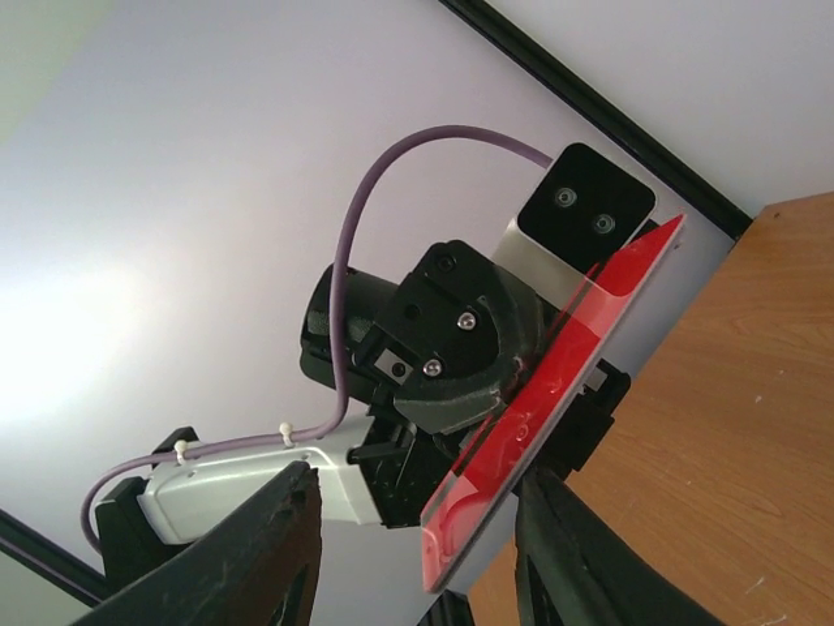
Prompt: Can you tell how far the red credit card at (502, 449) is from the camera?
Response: roughly 108 mm

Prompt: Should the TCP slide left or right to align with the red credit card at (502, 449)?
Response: right

